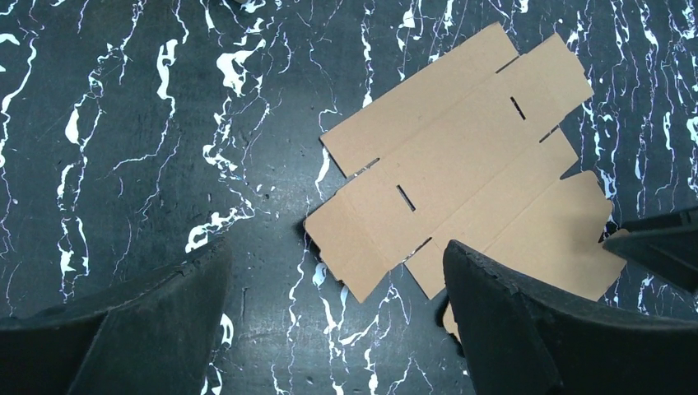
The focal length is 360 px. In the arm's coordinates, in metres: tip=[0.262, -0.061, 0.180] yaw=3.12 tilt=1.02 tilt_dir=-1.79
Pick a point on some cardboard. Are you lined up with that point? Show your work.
Cardboard: at (461, 183)
Going straight down, the gripper lands at: (280, 242)
Gap right in the image ≈ 0.182 m
Gap up in the image ≈ 0.060 m
Image right, in the arm's axes = (cos(yaw), sin(yaw)) = (cos(3.12), sin(3.12)) = (-1.000, 0.022)
Image up, in the arm's axes = (-sin(yaw), cos(yaw)) = (-0.022, -1.000)
Move = gap right * image right + gap up * image up = 0.182 * (-1.000, 0.022) + 0.060 * (-0.022, -1.000) = (-0.183, -0.056) m
Goal = tip + move = (0.262, -0.061) + (-0.183, -0.056) = (0.079, -0.117) m
Length of the move = sqrt((-0.183)^2 + (-0.056)^2) = 0.191 m
Lined up (within 0.02 m)? 0.191 >= 0.02, so no
